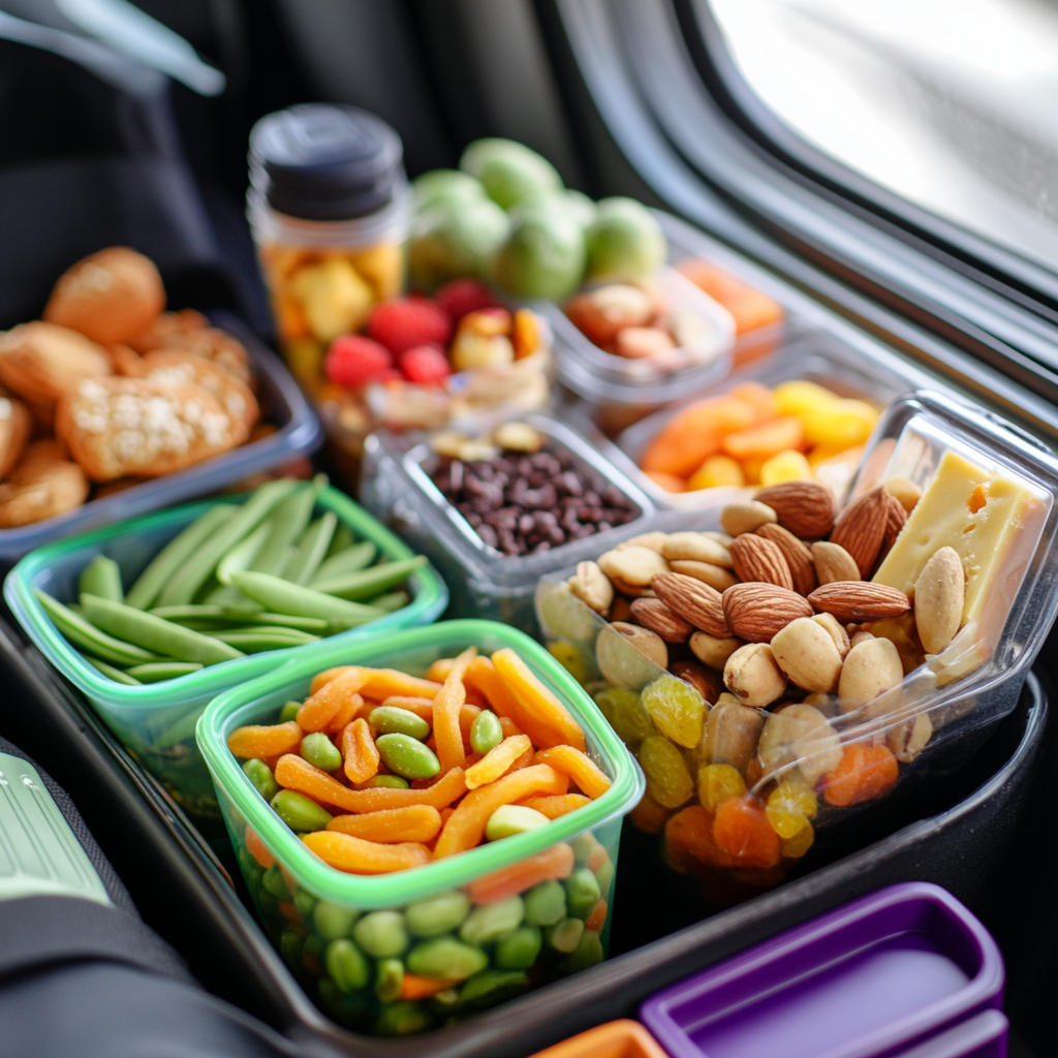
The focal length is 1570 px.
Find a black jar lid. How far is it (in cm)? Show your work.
Pixel: (324, 161)
Edge pixels: (250, 155), (403, 169)
Apparent size = sqrt((403 - 250)**2 + (169 - 155)**2) = 154 px
Physical size ~ 6.5 cm
Depth = focal length * physical size / apparent size = 1570 * 6.5 / 154 = 66.3 cm
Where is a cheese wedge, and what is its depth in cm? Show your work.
Pixel: (971, 534)
Edge pixels: (963, 621), (993, 473)
Apparent size = sqrt((993 - 963)**2 + (621 - 473)**2) = 151 px
Physical size ~ 4.7 cm
Depth = focal length * physical size / apparent size = 1570 * 4.7 / 151 = 48.9 cm
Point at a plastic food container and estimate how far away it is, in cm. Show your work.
Pixel: (350, 900)
Edge pixels: (243, 869), (640, 796)
Apparent size = sqrt((640 - 243)**2 + (869 - 796)**2) = 404 px
Physical size ~ 11.6 cm
Depth = focal length * physical size / apparent size = 1570 * 11.6 / 404 = 45.1 cm
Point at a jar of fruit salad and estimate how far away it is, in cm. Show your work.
Pixel: (325, 222)
Edge pixels: (313, 392), (328, 103)
Apparent size = sqrt((328 - 313)**2 + (392 - 103)**2) = 289 px
Physical size ~ 12.3 cm
Depth = focal length * physical size / apparent size = 1570 * 12.3 / 289 = 66.8 cm
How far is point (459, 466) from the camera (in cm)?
59.7
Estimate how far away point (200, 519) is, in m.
0.603
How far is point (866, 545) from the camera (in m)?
0.504
